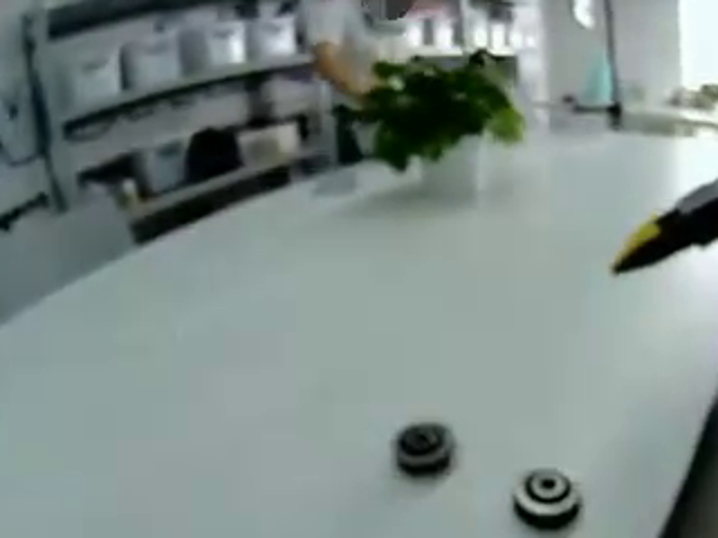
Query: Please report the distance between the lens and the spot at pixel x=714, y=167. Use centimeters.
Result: 103.0 centimeters
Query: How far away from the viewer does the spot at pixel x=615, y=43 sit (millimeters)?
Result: 4106 millimeters
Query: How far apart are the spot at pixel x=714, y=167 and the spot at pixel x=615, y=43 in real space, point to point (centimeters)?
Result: 409.1 centimeters
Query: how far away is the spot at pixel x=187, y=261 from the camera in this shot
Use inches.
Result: 36.5 inches
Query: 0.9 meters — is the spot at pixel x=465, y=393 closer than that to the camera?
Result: Yes
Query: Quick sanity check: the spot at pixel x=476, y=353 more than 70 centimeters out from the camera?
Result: No
